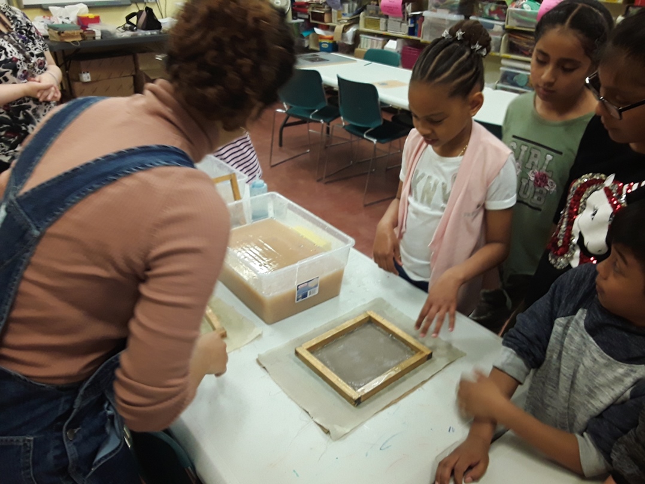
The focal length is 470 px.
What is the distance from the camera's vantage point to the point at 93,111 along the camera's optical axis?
0.64 m

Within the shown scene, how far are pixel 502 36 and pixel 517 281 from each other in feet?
11.4

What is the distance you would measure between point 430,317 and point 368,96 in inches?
96.8

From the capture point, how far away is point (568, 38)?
112cm

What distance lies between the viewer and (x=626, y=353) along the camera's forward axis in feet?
2.36

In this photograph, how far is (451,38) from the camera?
116 cm

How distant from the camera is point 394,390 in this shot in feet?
2.98

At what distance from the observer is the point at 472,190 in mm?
1147

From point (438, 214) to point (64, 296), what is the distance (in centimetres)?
93

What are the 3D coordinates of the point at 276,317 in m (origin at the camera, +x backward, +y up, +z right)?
(-1.09, -0.18, -0.11)

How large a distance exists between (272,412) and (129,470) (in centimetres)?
26

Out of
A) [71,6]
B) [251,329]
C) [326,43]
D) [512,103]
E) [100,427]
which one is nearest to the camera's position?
[100,427]

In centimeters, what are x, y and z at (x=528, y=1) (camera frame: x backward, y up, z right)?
(-381, 196, 168)

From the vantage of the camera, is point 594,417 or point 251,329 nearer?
point 594,417

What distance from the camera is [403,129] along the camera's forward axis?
3.55 meters

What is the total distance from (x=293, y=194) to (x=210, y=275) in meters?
3.12

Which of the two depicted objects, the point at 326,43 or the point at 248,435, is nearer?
the point at 248,435

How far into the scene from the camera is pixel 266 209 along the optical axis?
4.68 feet

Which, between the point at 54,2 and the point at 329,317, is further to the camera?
the point at 54,2

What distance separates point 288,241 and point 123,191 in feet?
2.39

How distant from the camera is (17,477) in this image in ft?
2.22

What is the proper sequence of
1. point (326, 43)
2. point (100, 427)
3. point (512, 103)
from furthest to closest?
point (326, 43) > point (512, 103) > point (100, 427)

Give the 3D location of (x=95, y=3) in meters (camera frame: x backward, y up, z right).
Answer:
(-4.86, 2.48, -2.36)
